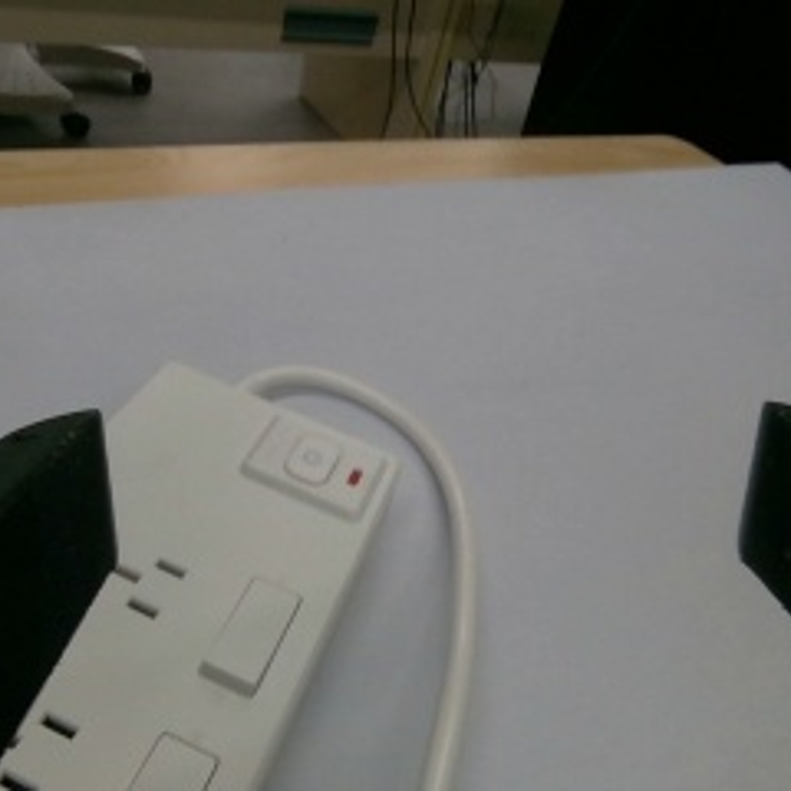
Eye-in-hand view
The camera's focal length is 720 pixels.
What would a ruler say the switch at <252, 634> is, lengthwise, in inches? 1.1
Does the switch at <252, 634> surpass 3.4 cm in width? No.
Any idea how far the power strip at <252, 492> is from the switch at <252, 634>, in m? 0.044
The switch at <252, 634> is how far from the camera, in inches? 6.7
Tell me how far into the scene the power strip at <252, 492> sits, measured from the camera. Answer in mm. 204
